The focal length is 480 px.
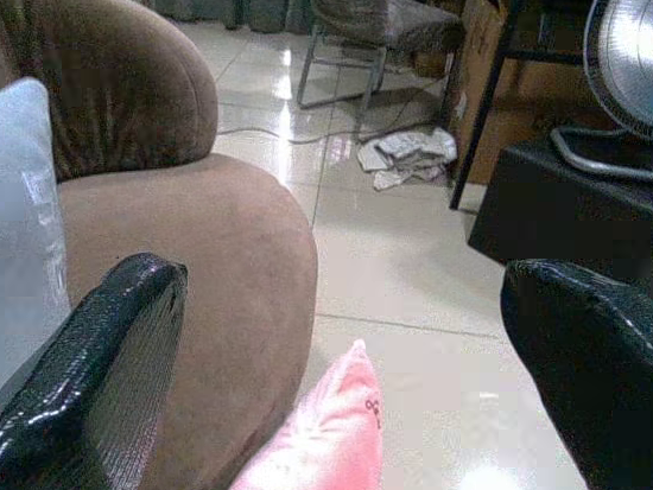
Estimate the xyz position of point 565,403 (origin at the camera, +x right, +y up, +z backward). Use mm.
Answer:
(42, -28, -88)

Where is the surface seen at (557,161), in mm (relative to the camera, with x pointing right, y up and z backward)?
(531, 192, -1133)

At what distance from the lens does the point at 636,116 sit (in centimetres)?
105.2

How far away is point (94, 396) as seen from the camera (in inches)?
2.41

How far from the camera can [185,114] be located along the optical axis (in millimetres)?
837

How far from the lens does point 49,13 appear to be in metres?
0.722

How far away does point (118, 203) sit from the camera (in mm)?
742

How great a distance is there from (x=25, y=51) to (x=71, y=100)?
0.299ft

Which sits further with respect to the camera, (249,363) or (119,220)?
(119,220)

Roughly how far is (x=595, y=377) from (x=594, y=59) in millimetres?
1179

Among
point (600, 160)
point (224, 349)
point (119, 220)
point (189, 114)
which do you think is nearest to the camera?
point (224, 349)

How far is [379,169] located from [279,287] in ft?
3.590

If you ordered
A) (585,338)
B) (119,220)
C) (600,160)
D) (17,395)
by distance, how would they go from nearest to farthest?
(17,395), (585,338), (119,220), (600,160)

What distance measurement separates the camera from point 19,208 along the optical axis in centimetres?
27.3

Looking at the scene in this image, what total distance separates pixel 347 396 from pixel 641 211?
0.811 metres

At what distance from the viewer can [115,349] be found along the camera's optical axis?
0.066 metres

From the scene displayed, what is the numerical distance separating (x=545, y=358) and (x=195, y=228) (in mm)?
640

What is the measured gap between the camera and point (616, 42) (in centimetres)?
101.5

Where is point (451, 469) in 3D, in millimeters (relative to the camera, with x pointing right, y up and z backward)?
(221, -398, -878)

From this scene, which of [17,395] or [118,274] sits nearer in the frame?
[17,395]

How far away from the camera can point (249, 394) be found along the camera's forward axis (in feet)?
1.717

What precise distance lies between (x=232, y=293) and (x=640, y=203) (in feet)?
2.920

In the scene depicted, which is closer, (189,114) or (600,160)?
(189,114)
